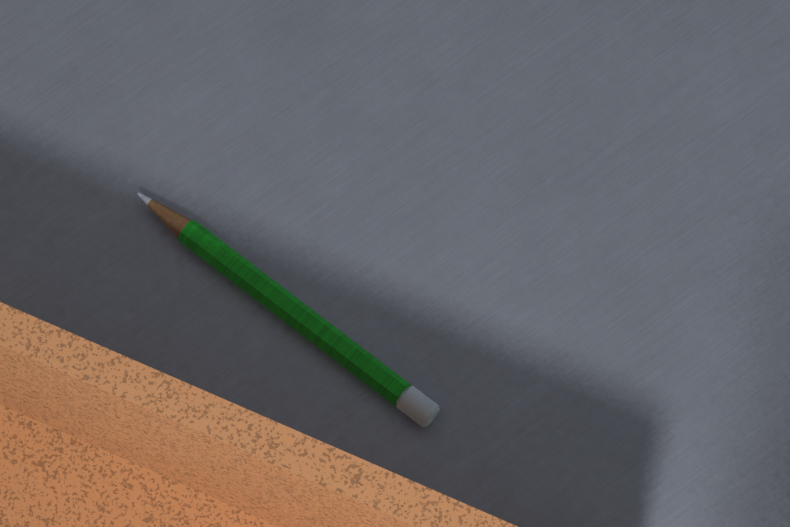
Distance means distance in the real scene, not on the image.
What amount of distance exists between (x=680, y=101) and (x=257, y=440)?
9.79 inches

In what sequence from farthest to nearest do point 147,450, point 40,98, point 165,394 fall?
point 40,98 → point 147,450 → point 165,394

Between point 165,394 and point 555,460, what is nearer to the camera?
point 165,394

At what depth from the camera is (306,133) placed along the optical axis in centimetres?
119.0

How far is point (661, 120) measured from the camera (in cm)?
118.9

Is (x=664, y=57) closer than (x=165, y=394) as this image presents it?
No

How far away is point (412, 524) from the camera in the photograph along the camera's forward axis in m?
1.03

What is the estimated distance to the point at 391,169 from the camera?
1186 mm

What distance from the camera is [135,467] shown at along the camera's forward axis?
115.3 centimetres

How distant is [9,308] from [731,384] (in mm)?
278

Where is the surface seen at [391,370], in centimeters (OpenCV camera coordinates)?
(-0.1, 3.9, 115.8)

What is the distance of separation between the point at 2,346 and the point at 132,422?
2.20 inches

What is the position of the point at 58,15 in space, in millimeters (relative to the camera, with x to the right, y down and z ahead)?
(-128, -94, 1204)

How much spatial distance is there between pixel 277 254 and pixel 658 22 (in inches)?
6.69

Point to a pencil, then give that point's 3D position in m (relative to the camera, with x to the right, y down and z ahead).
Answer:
[297, 314], at (-0.036, 0.019, 1.161)

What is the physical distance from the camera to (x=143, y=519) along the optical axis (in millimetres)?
1148

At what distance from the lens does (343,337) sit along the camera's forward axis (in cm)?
116.0

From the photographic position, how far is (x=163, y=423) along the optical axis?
1.05 m
